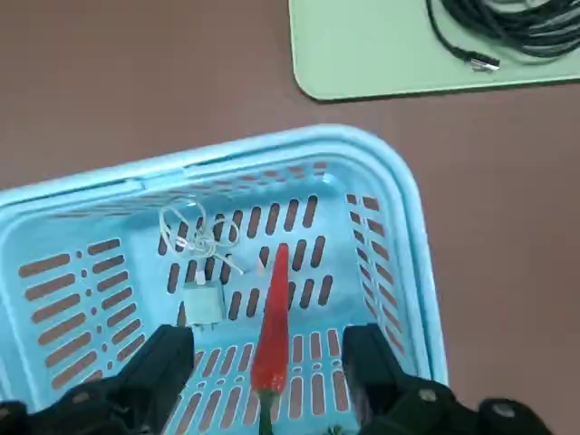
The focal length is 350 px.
Estimate the distance between the camera and the spot at pixel 414,64. [cm] Don't use digits.
Answer: thirty-seven centimetres
How far are the charger near 204,304 and the blue basket near 399,227 from each other, in cm? Don't use digits.
Answer: twenty-six centimetres
What's the range from the camera to the blue basket near 399,227, in cm? Don't use digits.
Answer: twenty-two centimetres
Tell me the distance between the camera and the charger near 204,304. [cm] Don't use digits.
Answer: thirty-nine centimetres
Given 20 centimetres, is the spot at pixel 33,264 nearer the camera than that?
Answer: no
what is distance of the spot at pixel 478,229 to the camera
[cm] Don't use digits.
Answer: thirty-nine centimetres
